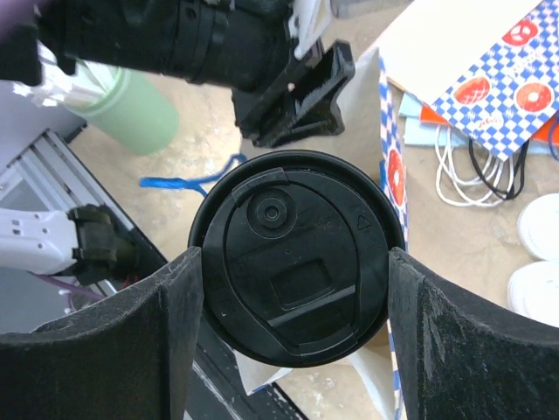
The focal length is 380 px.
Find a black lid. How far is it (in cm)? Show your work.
Location: (296, 231)
Edges: (277, 151), (322, 363)
Apparent size = √((322 − 277)² + (363 − 151)²) = 217 px
True size ≈ 8.1 cm
Depth = focal length × true size ÷ apparent size = 380 × 8.1 ÷ 217 = 14.2 cm
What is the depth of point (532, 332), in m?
0.07
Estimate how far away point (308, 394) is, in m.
0.50
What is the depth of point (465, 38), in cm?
56.2
